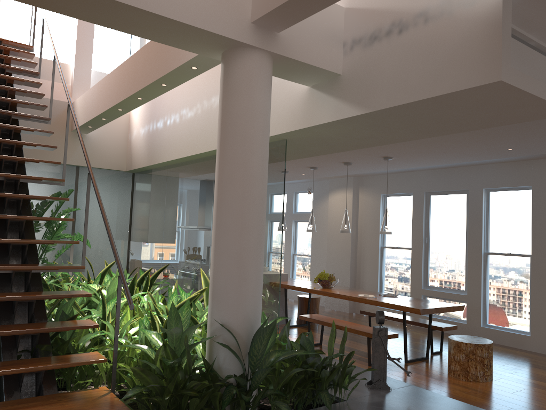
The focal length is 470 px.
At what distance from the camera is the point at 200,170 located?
517 centimetres

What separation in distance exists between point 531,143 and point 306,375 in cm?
353

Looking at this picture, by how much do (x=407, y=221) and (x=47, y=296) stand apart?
688 cm

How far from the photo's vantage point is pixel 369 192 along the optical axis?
928 cm

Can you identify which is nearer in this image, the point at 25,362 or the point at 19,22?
the point at 25,362

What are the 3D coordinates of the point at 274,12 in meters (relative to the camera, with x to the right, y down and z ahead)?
(0.01, -1.08, 2.65)

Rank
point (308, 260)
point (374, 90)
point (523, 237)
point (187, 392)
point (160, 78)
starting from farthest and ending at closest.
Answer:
1. point (308, 260)
2. point (523, 237)
3. point (160, 78)
4. point (374, 90)
5. point (187, 392)

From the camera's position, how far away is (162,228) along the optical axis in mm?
5869

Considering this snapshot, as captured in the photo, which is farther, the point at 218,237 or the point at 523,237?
the point at 523,237

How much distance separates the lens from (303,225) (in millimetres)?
10998

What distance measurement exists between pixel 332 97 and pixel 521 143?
8.92 feet

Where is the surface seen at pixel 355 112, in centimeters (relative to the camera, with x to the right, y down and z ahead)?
(54, -61, 312)

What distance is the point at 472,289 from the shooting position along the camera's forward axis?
24.3ft

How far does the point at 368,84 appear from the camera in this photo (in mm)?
3040

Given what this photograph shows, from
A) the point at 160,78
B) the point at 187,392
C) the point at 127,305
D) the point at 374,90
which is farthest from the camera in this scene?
the point at 127,305

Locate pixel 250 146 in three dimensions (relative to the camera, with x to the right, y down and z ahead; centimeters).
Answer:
(-13, -35, 281)

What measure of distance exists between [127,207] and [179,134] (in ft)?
6.46

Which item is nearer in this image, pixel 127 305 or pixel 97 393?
pixel 97 393

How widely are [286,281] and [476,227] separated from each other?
3.15 metres

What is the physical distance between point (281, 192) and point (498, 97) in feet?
6.05

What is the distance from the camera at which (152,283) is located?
5.22 meters

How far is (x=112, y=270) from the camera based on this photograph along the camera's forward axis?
261 inches

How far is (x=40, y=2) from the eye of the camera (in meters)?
2.39
